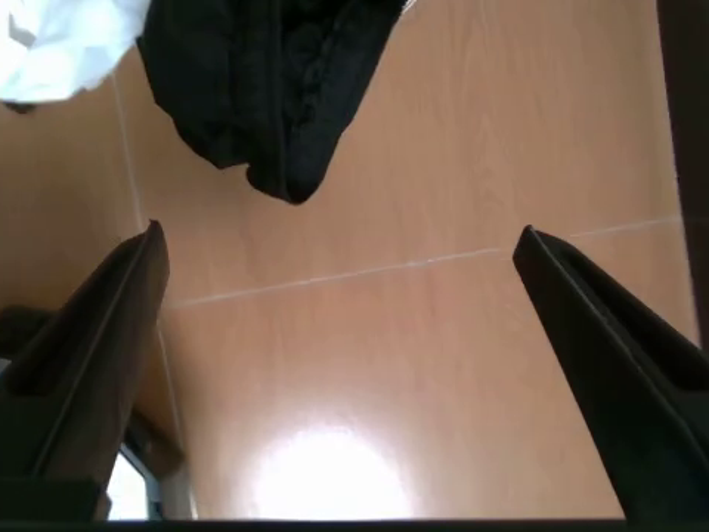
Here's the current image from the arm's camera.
(1) Would you say the surface at column 310, row 93 or the surface at column 455, row 269 is farther from the camera?
Solution: The surface at column 455, row 269
(2) I'm wondering how far the surface at column 310, row 93 is from the surface at column 452, row 53. No need to be exact.
Solution: 450 millimeters
(3) What's the distance to the surface at column 452, row 53 from the camera position? No need to be exact.
Solution: 730 millimeters
(4) Distance of the surface at column 396, row 269 from the lens? No need to be exact.
Solution: 715 millimeters
(5) Can you tell how far the surface at column 603, row 147 is from the camera? No need to be exact.
Solution: 751 millimeters
(6) Determine whether the surface at column 101, row 183 is positioned at a distance of less than 1000 millimeters from the camera. Reply YES or NO.
Solution: YES
(7) what depth is the surface at column 9, row 282 at
No need to be exact.
Solution: 659 millimeters
